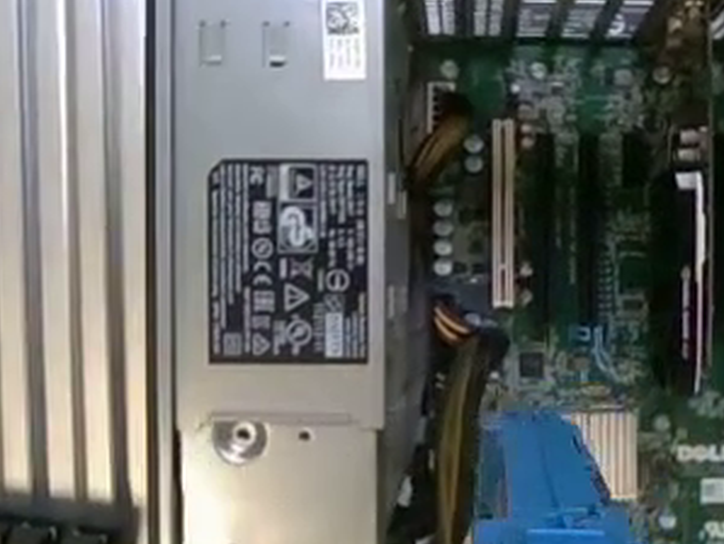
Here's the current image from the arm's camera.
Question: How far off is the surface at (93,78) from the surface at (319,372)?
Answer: About 25.3 centimetres

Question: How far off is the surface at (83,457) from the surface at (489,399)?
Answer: About 20.5 centimetres

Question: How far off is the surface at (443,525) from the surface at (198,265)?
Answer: About 14.4 centimetres

